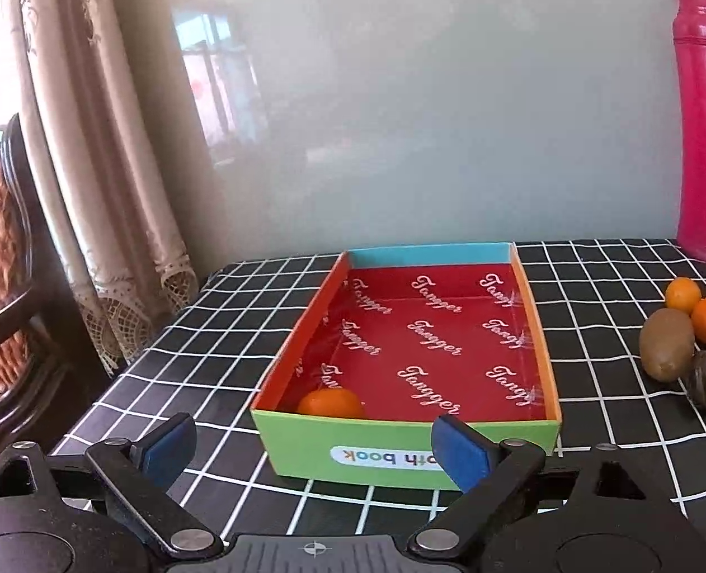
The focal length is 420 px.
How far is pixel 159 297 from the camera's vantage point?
2.116 feet

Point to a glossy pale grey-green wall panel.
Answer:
[427, 100]

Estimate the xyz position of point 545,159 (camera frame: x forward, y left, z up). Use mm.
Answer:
(491, -254, 168)

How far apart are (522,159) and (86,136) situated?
0.619 meters

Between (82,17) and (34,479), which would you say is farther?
(82,17)

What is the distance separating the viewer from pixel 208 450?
27.2 cm

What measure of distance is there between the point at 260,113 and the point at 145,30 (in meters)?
0.266

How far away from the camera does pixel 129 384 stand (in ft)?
1.177

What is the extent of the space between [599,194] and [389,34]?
34.5 centimetres

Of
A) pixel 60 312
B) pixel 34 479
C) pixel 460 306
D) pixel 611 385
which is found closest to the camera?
pixel 34 479

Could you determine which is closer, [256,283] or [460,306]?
[460,306]

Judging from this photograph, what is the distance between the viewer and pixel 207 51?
0.531 meters

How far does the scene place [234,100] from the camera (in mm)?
557

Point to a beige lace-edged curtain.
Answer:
(103, 155)

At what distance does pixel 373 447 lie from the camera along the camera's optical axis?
207 mm

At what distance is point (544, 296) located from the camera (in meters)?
0.393

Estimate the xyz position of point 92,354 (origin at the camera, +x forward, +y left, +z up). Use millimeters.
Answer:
(658, 480, -119)

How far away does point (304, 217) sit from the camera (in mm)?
610

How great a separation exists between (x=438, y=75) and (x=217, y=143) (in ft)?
1.107
